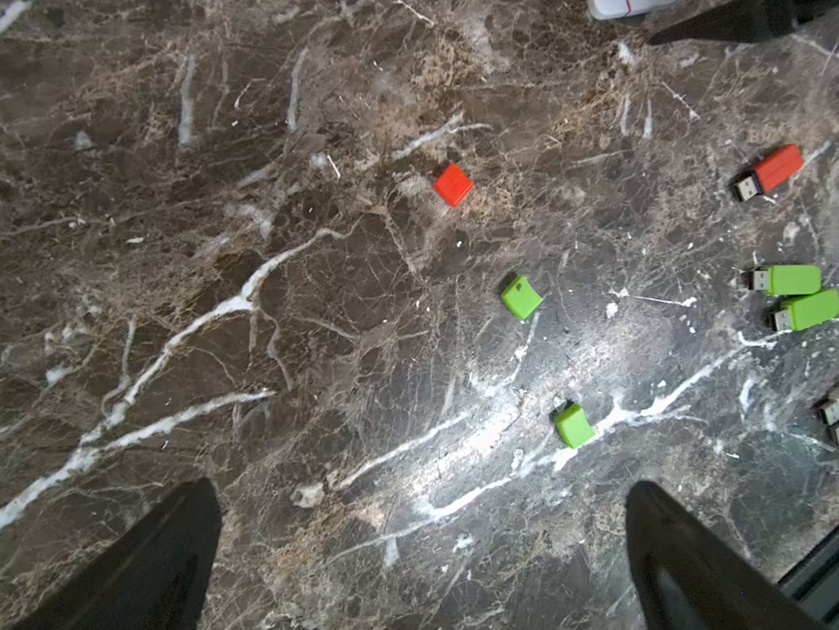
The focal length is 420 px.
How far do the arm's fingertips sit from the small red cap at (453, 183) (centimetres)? 16.7
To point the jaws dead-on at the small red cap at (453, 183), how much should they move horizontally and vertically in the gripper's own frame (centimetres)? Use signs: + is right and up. (2.0, 2.1)
